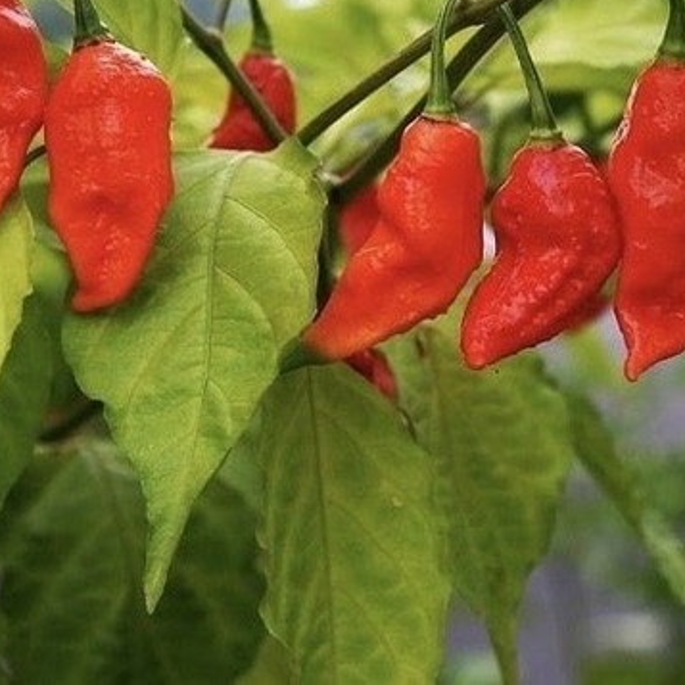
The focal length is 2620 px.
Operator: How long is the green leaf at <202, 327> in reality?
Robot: I'd put the green leaf at <202, 327> at 91 millimetres.
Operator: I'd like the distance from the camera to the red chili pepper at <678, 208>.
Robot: Around 500 millimetres.
